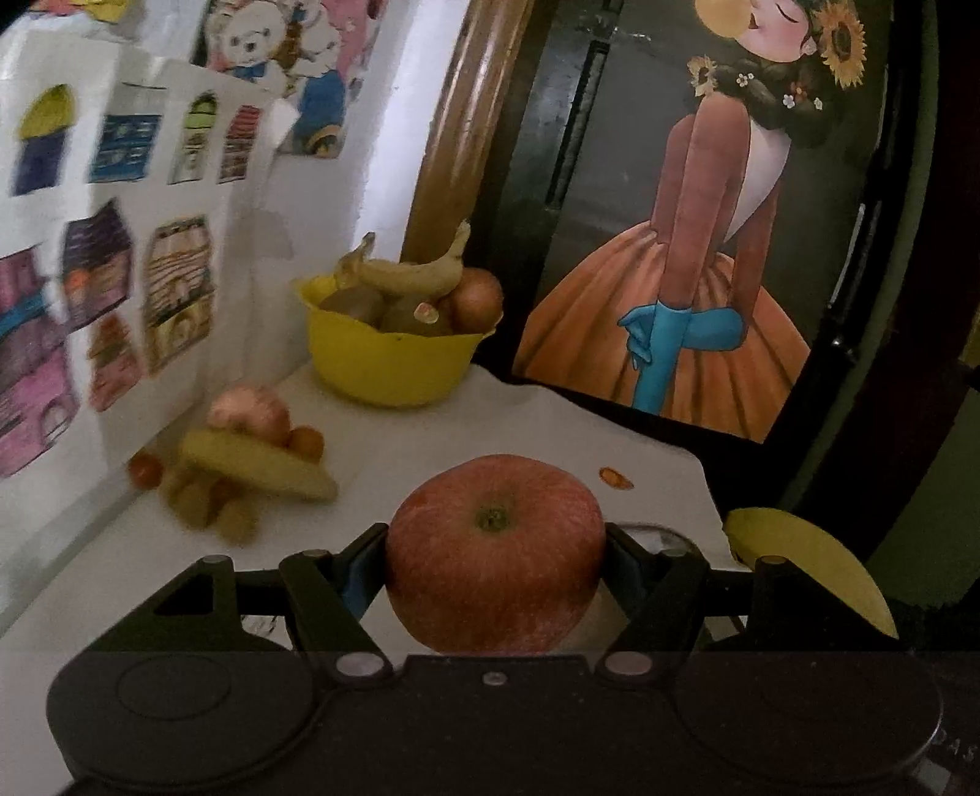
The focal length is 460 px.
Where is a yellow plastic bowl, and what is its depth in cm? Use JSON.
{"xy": [391, 360], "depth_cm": 39.9}
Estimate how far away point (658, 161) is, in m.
0.656
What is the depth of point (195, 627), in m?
0.062
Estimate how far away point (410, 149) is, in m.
0.490
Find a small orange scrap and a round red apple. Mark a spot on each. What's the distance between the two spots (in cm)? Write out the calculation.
Small orange scrap: pixel (616, 477), depth: about 46.6 cm
Round red apple: pixel (495, 550), depth: about 11.4 cm
Offset across the image: about 13.0 cm
Depth offset = 46.6 - 11.4 = 35.2 cm
Total distance = sqrt(offset across the image^2 + depth offset^2) = sqrt(13.0^2 + 35.2^2) = 37.5 cm
